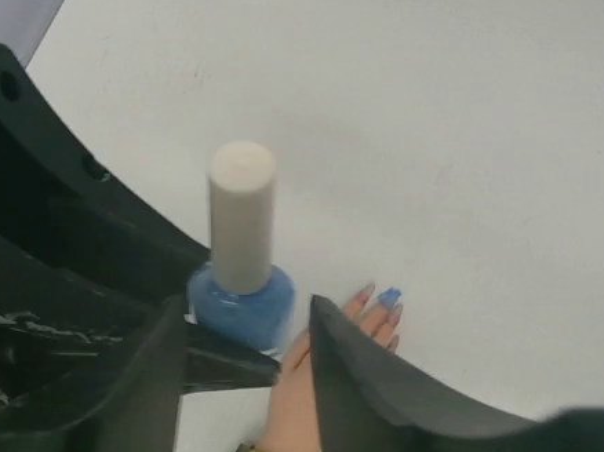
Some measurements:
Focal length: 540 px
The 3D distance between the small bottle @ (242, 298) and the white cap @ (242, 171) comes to 4.7 centimeters.
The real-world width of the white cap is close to 1.4 centimeters.
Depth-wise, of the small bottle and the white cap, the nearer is the white cap.
